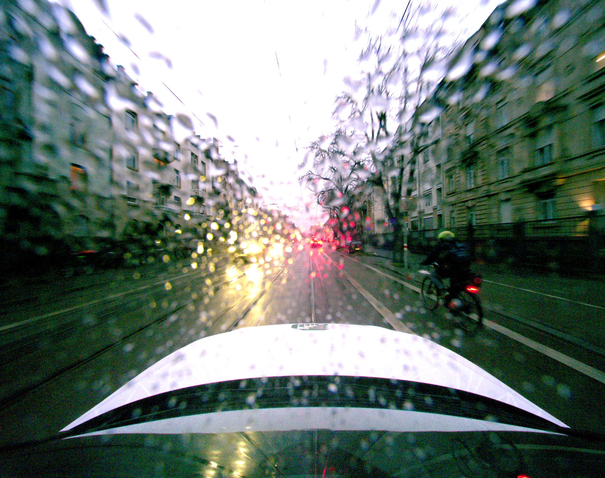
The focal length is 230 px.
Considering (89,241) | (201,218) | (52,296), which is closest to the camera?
(52,296)

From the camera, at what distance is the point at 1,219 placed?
1108 centimetres

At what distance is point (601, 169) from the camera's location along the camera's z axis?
11.5m

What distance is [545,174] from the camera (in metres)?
13.9

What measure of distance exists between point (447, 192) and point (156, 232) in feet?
91.8

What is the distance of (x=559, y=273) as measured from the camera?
26.4 ft

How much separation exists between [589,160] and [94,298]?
893 inches

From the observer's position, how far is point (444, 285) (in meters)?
4.12

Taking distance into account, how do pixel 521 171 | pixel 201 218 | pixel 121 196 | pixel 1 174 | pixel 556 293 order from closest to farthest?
1. pixel 556 293
2. pixel 1 174
3. pixel 521 171
4. pixel 121 196
5. pixel 201 218

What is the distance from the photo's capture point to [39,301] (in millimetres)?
6681

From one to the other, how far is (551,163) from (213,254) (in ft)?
93.9

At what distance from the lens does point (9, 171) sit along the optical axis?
37.3ft

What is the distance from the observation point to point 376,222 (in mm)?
53643

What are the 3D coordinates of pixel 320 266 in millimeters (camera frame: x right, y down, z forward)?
(742, 1576, 12340)

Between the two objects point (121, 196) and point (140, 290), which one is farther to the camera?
point (121, 196)

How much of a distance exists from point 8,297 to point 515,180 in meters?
26.6

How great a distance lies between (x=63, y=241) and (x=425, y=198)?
108 ft

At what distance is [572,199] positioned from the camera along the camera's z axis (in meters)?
12.8

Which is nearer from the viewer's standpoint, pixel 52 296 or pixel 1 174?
pixel 52 296

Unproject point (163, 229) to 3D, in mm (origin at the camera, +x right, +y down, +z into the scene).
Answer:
(-16738, -895, 26343)

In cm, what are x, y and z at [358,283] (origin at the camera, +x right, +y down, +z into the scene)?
(175, 156, 771)

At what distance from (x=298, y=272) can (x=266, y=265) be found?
3.76 metres
